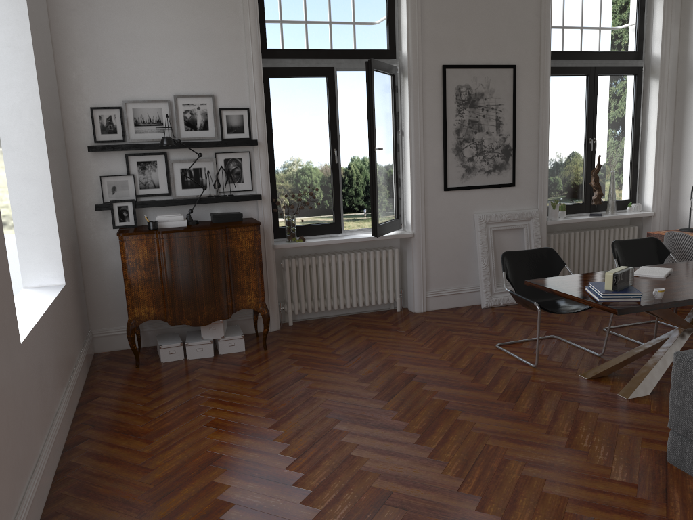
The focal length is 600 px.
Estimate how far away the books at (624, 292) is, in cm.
407.8
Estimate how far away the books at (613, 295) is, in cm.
409.5
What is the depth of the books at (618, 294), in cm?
408.1
